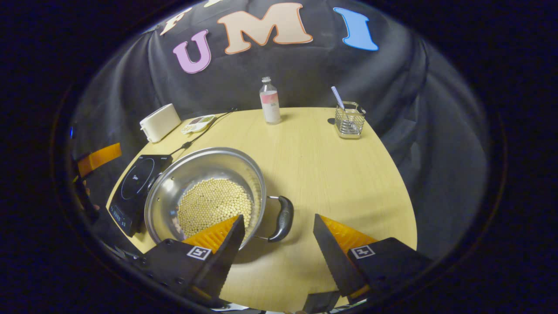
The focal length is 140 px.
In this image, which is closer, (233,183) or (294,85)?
(233,183)

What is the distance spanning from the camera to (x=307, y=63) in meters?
0.440

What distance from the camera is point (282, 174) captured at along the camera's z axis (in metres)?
0.330

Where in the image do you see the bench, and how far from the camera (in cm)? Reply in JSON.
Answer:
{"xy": [331, 174], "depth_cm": 31.2}

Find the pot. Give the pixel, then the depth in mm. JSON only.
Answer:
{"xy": [204, 198], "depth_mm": 279}

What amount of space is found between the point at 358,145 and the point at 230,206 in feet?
1.281

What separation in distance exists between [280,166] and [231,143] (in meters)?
0.207

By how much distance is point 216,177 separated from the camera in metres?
0.308

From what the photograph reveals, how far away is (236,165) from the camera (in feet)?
0.925

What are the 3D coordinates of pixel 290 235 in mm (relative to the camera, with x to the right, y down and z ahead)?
(20, 150, 218)

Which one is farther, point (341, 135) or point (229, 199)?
point (341, 135)

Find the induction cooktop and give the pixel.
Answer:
(135, 189)

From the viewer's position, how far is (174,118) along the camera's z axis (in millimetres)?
588

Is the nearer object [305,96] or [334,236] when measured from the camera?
[334,236]

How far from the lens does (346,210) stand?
0.238 metres

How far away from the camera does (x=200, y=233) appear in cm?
9.2

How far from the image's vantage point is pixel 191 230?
0.215 meters

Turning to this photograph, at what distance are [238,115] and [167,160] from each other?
1.317ft

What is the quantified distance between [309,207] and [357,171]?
0.159m

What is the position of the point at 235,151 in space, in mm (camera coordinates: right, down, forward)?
(-91, -20, 278)
